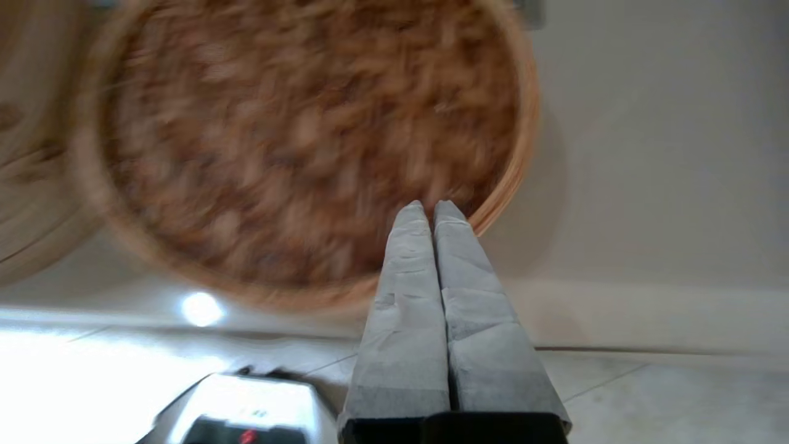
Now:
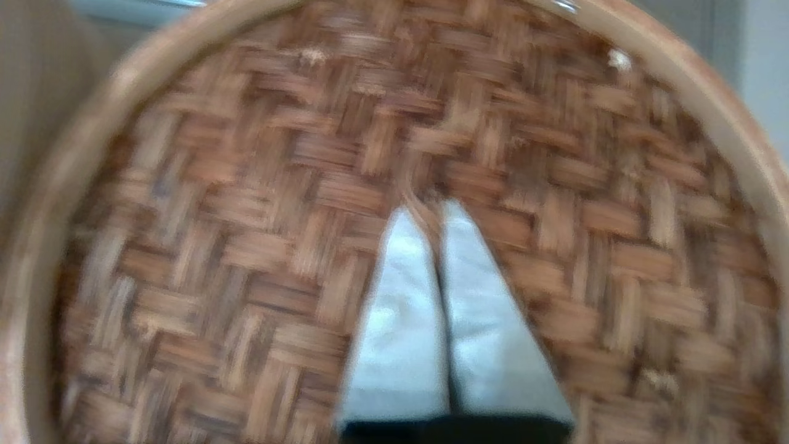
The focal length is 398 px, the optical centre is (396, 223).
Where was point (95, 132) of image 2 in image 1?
[108, 41]
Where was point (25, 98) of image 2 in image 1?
[56, 31]
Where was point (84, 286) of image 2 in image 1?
[111, 128]
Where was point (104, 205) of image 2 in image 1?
[119, 82]
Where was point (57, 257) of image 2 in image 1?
[92, 114]
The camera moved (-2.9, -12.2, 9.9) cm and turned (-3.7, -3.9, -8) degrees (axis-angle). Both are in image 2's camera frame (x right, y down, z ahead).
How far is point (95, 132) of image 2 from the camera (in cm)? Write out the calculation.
Same point in image 1: (108, 41)
Lens distortion: small
Corrected for the turn = (108, 41) rotated by (3.7, 3.9, 8) degrees = (167, -19)
Shift in y = -19 - 132 = -151 px
Pixels from centre = -19 - 223 = -242 px
Depth = (focal length * move down - pixels from centre * move ahead) / shift = (398 * (-12.2) - (-242) * 9.9) / (-151) = (-4855.6 - (-2395.8)) / (-151) = -2459.8 / (-151) = 16.3 cm
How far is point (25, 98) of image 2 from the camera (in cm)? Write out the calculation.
Same point in image 1: (56, 31)
Lens distortion: small
Corrected for the turn = (56, 31) rotated by (3.7, 3.9, 8) degrees = (120, -34)
Shift in y = -34 - 98 = -132 px
Pixels from centre = -34 - 223 = -257 px
Depth = (focal length * move down - pixels from centre * move ahead) / shift = (398 * (-12.2) - (-257) * 9.9) / (-132) = (-4855.6 - (-2544.3)) / (-132) = -2311.3 / (-132) = 17.5 cm
